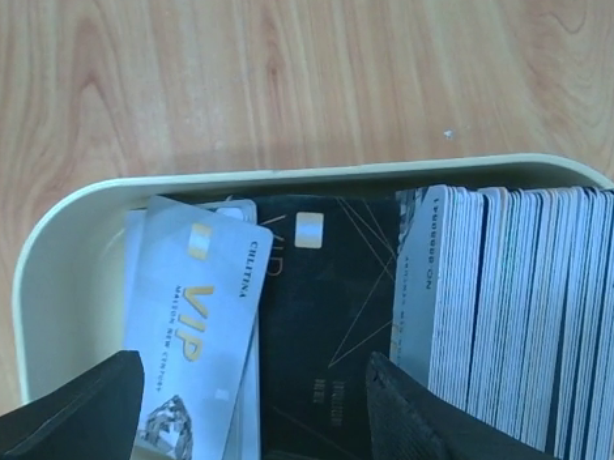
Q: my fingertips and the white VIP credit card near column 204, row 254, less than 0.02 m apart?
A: no
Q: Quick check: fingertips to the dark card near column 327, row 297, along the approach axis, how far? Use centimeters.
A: about 3.2 cm
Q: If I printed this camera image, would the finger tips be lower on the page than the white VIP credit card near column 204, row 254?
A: yes
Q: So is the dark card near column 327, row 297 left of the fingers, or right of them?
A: right
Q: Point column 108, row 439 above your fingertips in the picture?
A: no
